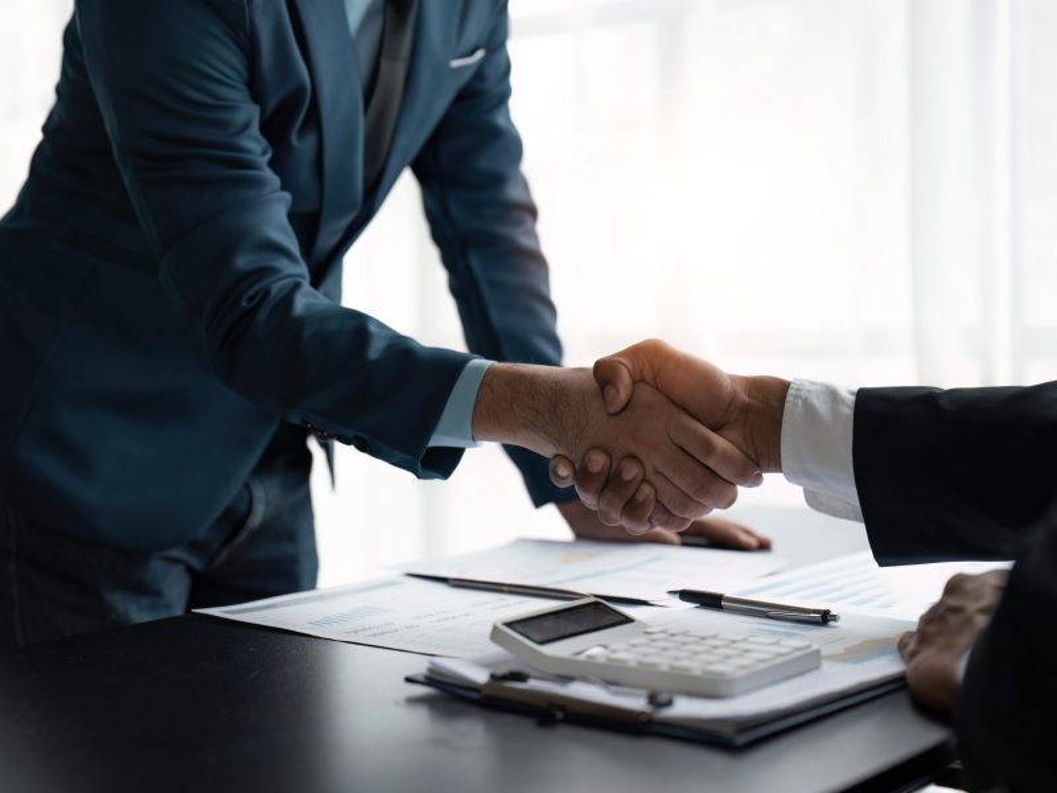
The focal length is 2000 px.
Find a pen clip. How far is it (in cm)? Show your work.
Location: (803, 617)
Endpoints: (766, 615), (839, 619)
Span in the image = sqrt((839 - 766)^2 + (619 - 615)^2) = 73 px
True span: about 4.6 cm
Depth = focal length * true span / span in the image = 2000 * 4.6 / 73 = 126.0 cm
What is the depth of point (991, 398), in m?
1.299
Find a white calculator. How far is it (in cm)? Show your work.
Location: (650, 650)
Endpoints: (492, 632), (817, 666)
Span in the image = sqrt((817 - 492)^2 + (666 - 632)^2) = 327 px
True span: about 18.4 cm
Depth = focal length * true span / span in the image = 2000 * 18.4 / 327 = 112.5 cm
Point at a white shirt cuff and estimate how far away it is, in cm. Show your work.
Location: (821, 447)
Endpoints: (809, 381), (835, 517)
Span in the image = sqrt((835 - 809)^2 + (517 - 381)^2) = 138 px
True span: about 10.0 cm
Depth = focal length * true span / span in the image = 2000 * 10.0 / 138 = 144.9 cm
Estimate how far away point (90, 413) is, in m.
1.666
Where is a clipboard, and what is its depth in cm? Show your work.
Location: (642, 718)
Endpoints: (404, 678), (904, 686)
Span in the image = sqrt((904 - 404)^2 + (686 - 678)^2) = 500 px
True span: about 26.8 cm
Depth = focal length * true span / span in the image = 2000 * 26.8 / 500 = 107.2 cm
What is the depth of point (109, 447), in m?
1.666
